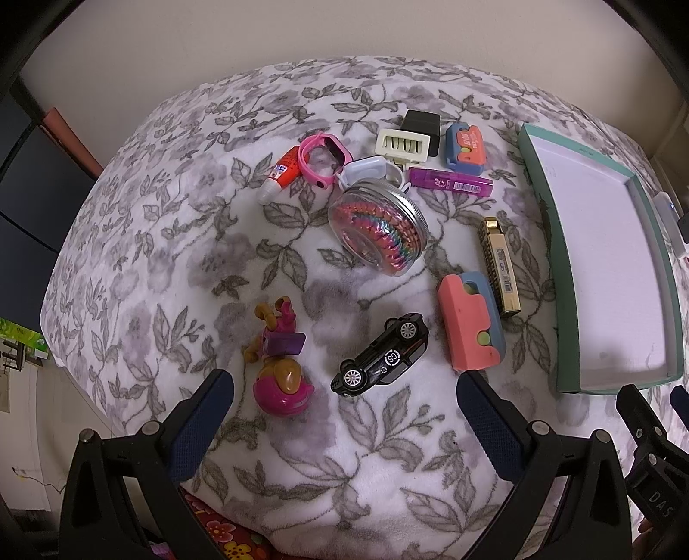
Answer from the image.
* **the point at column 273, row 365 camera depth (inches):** 6.4
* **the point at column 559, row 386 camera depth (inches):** 5.9
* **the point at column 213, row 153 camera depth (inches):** 11.9
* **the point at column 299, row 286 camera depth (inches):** 8.4
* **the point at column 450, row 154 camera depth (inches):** 8.7
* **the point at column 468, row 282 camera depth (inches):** 7.0
